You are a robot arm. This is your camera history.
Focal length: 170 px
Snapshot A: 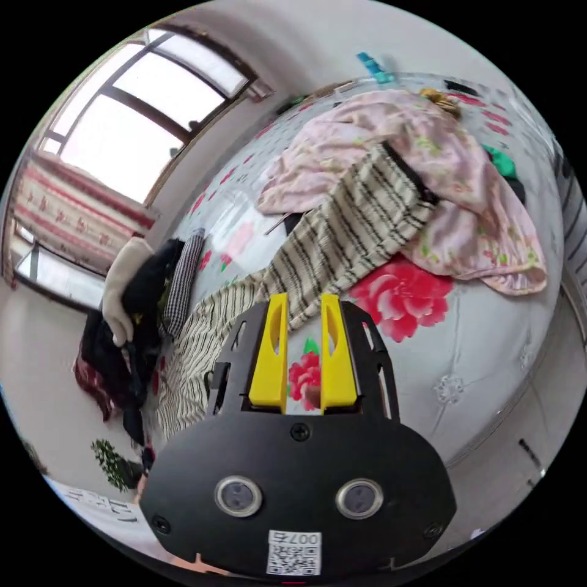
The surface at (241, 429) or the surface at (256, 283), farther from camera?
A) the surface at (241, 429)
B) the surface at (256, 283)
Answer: B
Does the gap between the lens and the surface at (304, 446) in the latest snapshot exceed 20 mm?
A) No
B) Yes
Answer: B
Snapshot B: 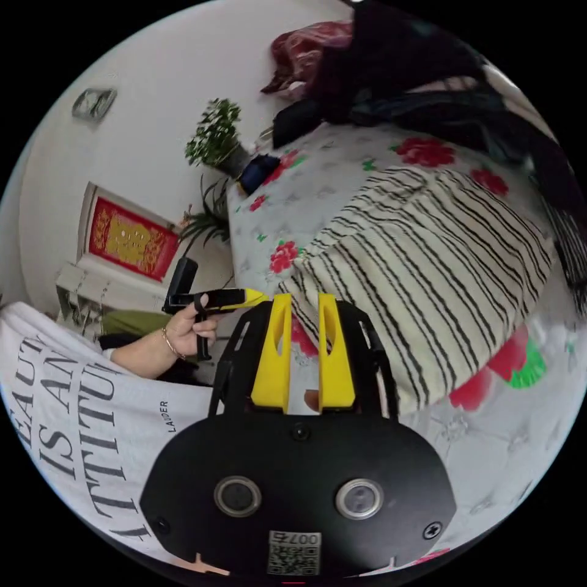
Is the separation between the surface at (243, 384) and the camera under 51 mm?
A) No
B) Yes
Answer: A
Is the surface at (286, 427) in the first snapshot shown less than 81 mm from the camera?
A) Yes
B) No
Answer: A
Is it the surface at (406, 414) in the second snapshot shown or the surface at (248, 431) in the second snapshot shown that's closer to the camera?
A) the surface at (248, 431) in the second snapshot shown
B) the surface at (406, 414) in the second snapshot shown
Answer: A
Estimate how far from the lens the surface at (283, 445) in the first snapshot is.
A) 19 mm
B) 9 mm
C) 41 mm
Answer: C
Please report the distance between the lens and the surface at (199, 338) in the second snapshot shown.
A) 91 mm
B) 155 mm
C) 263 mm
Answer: C
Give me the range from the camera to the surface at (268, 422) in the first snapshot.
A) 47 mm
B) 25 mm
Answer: A
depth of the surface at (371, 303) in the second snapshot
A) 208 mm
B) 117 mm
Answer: A
